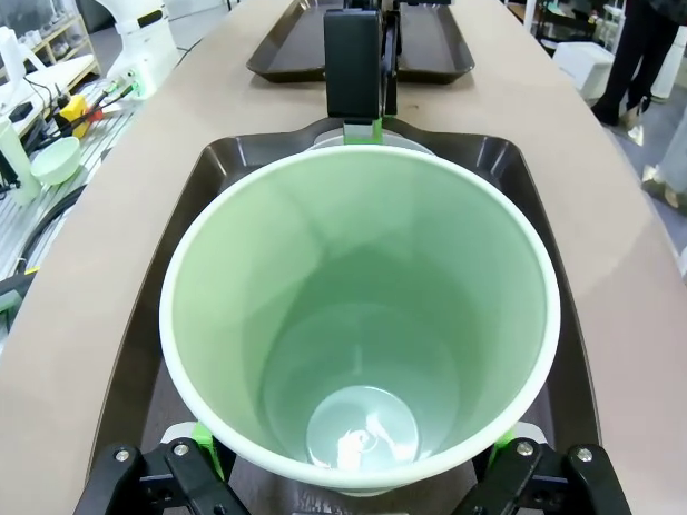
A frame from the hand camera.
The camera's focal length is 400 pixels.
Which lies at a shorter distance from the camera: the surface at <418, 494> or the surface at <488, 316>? The surface at <488, 316>
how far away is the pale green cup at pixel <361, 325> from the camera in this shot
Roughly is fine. Approximately 17 cm
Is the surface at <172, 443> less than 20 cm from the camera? Yes
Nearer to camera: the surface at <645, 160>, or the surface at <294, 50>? The surface at <294, 50>
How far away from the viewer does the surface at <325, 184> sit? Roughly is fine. Approximately 13 cm
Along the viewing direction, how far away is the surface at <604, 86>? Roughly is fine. Approximately 203 cm
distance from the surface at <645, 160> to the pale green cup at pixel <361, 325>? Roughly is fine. Approximately 240 cm
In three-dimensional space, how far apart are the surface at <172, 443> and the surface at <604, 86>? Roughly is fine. Approximately 283 cm
